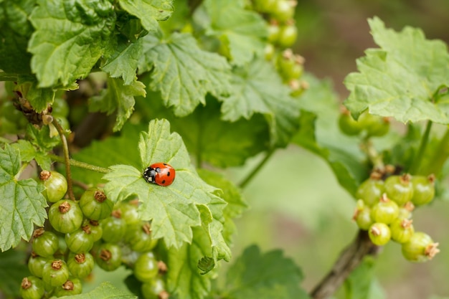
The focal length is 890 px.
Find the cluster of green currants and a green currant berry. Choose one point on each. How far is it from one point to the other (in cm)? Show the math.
Cluster of green currants: pixel (396, 212), depth ~ 22.0 cm
Green currant berry: pixel (419, 248), depth ~ 22.0 cm
Gap across the image ~ 1.1 cm
Depth gap = 22.0 - 22.0 = 0.0 cm
Straight-line distance = sqrt(gap across the image**2 + depth gap**2) = sqrt(1.1**2 + 0.0**2) = 1.1 cm
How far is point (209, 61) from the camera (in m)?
0.217
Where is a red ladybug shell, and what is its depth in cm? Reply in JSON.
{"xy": [160, 174], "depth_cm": 18.9}
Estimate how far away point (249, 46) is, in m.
0.240
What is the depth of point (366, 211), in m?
0.225
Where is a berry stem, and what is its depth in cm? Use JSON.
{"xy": [65, 158], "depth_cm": 19.2}
